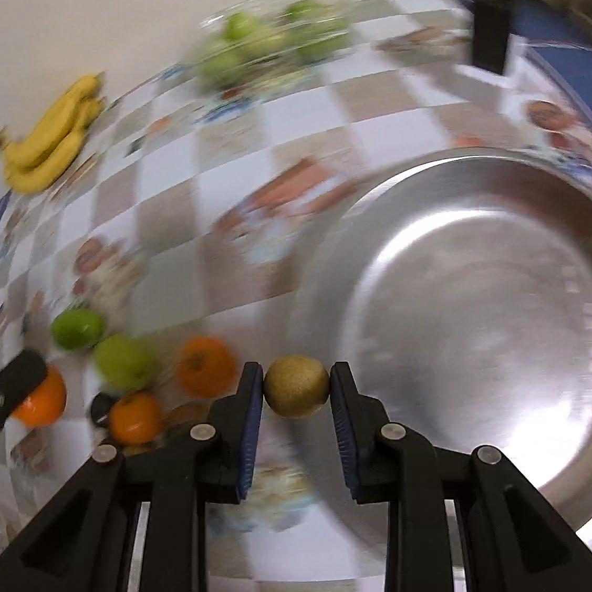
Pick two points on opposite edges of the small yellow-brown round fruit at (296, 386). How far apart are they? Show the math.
True span ≈ 2.5 cm
Endpoints: (296, 354), (296, 418)
Span in the image = 418 − 354 = 64 px
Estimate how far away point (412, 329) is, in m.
0.171
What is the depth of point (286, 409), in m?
0.115
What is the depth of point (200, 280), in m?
0.222
